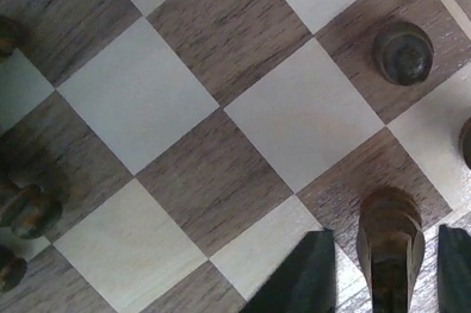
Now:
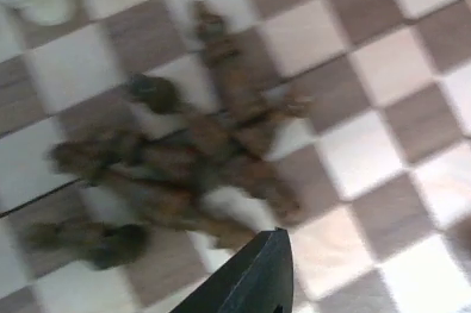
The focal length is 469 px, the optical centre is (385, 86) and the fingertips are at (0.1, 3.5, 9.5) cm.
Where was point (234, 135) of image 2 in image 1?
out of view
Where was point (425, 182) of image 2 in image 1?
[248, 125]
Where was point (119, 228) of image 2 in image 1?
out of view
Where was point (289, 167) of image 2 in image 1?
[27, 140]
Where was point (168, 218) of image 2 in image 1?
out of view
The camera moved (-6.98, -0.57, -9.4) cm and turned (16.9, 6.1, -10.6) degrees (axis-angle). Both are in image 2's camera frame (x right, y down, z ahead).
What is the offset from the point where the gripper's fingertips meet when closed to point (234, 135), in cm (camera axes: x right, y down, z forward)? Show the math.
In image 1: out of view, so can't triangulate
Depth by eye ≈ 18.5 cm
Right of the camera = (x - centre x) * depth / focal length = (234 - 385) * 18.5 / 469 = -6.0 cm
Down from the camera = (y - centre y) * depth / focal length = (135 - 86) * 18.5 / 469 = 1.9 cm
Offset = (right, down, depth) - fingertips = (-6.0, 1.9, 18.5) - (0.1, 3.5, 9.5) = (-6.1, -1.6, 9.0) cm
Between the fingers? no
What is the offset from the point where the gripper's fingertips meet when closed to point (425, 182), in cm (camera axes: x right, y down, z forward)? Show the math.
In image 1: (248, 125)
Lens distortion: small
Corrected for the turn = (248, 125) rotated by (-16.9, -6.1, 10.6) degrees = (162, 241)
Parallax in x = 162 - 425 = -263 px
Pixels from centre = 162 - 385 = -223 px
Depth = (focal length * move right - pixels from centre * move ahead) / parallax = (469 * (-6.98) - (-223) * (-9.4)) / (-263) = (-3273.62 - 2096.2) / (-263) = -5369.82 / (-263) = 20.4 cm
Right of the camera = (x - centre x) * depth / focal length = (425 - 385) * 20.4 / 469 = 1.7 cm
Down from the camera = (y - centre y) * depth / focal length = (182 - 86) * 20.4 / 469 = 4.2 cm
Offset = (right, down, depth) - fingertips = (1.7, 4.2, 20.4) - (0.1, 3.5, 9.5) = (1.6, 0.7, 10.9) cm
Between the fingers? no
